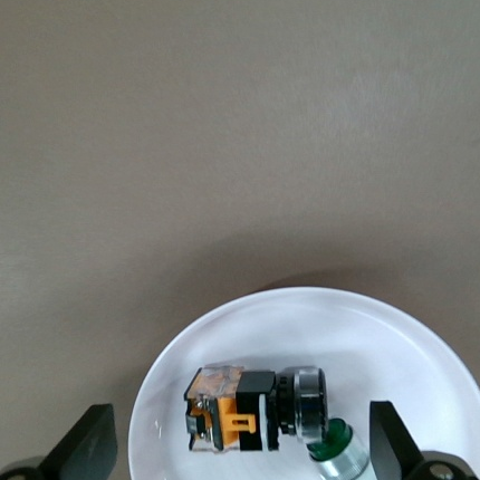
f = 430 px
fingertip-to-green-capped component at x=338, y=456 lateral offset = 0.04 m to the right
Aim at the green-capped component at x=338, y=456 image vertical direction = Down
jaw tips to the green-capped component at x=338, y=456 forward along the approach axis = 0.04 m
